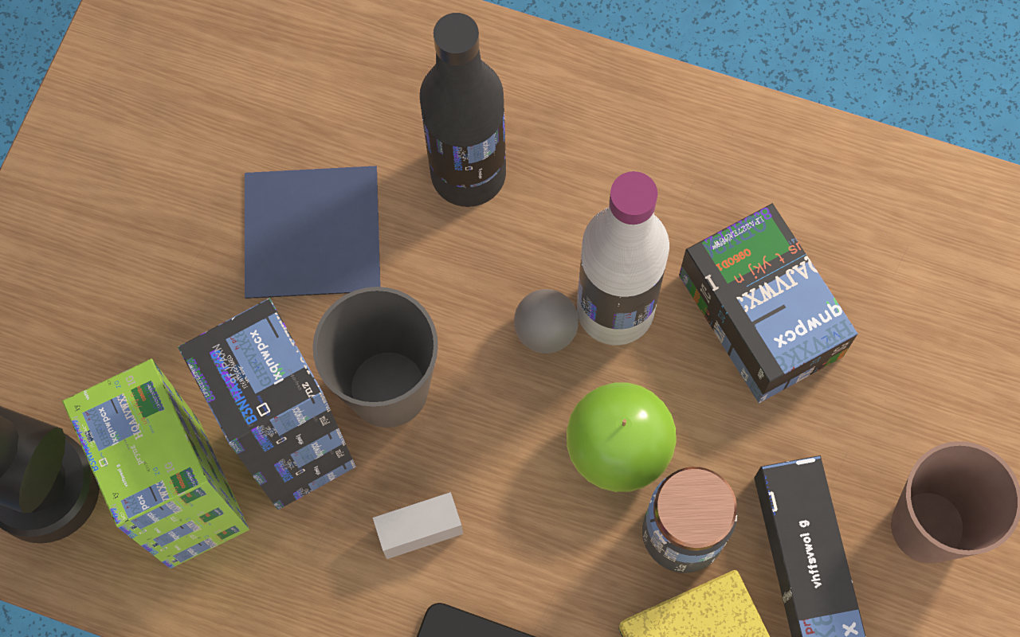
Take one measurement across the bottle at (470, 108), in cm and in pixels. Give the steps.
Real span ≈ 5.8 cm
Endpoints: (421, 111), (503, 107)
Span in the image = √((503 − 421)² + (111 − 107)²) = 82 px
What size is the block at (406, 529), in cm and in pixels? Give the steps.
Real span ≈ 5.8 cm
Endpoints: (379, 538), (456, 513)
Span in the image = √((456 − 379)² + (538 − 513)²) = 81 px
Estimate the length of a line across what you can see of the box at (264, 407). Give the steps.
Real span ≈ 6.5 cm
Endpoints: (222, 431), (315, 381)
Span in the image = √((315 − 222)² + (431 − 381)²) = 106 px
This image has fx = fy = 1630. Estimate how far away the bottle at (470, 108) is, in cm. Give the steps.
Depth = focal length × real span ÷ span in the image = 1630 × 5.8 ÷ 82 = 115.3 cm
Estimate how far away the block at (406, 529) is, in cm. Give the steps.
Depth = focal length × real span ÷ span in the image = 1630 × 5.8 ÷ 81 = 116.7 cm
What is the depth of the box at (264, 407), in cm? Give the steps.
Depth = focal length × real span ÷ span in the image = 1630 × 6.5 ÷ 106 = 100.0 cm
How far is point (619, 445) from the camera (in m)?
1.150
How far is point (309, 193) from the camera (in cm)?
128.7
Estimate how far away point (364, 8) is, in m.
1.340
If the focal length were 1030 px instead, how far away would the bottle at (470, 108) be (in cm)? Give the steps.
Depth = focal length × real span ÷ span in the image = 1030 × 5.8 ÷ 82 = 72.9 cm
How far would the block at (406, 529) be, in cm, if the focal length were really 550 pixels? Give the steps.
Depth = focal length × real span ÷ span in the image = 550 × 5.8 ÷ 81 = 39.4 cm
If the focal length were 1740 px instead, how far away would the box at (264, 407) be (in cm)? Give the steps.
Depth = focal length × real span ÷ span in the image = 1740 × 6.5 ÷ 106 = 106.7 cm
